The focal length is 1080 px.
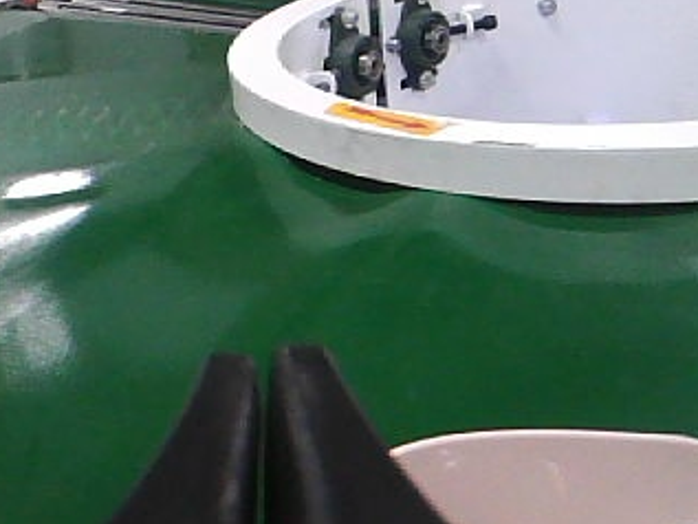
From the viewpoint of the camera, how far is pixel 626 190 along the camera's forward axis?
0.59 meters

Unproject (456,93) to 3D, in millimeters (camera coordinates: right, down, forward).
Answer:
(111, -173, 1112)

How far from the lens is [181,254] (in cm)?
59.0

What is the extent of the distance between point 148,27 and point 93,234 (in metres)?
0.55

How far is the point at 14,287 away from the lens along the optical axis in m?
0.57

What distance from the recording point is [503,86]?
113.1 centimetres

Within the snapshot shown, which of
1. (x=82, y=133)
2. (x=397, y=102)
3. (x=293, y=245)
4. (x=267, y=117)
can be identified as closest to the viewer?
(x=293, y=245)

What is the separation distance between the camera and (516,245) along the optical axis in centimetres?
56.9

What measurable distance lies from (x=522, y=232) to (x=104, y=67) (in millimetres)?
527

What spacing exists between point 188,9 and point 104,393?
0.80 metres

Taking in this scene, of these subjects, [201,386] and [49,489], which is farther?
[49,489]

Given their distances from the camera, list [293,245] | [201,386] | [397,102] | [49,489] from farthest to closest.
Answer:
[397,102]
[293,245]
[49,489]
[201,386]

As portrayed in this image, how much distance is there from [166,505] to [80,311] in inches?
18.53

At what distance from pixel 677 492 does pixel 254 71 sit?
0.48m

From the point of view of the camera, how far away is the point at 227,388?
0.11 metres

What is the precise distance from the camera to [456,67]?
1100mm

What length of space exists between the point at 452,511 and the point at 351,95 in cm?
68.1

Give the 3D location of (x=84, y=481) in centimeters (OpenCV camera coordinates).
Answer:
(-10.1, 8.3, 41.8)

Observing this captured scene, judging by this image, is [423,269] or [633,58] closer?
[423,269]

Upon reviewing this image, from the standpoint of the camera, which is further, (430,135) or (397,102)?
(397,102)

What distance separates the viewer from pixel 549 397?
1.464 feet

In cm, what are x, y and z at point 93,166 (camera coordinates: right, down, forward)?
(-17.4, -6.5, 72.9)

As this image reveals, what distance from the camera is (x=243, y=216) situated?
2.069ft
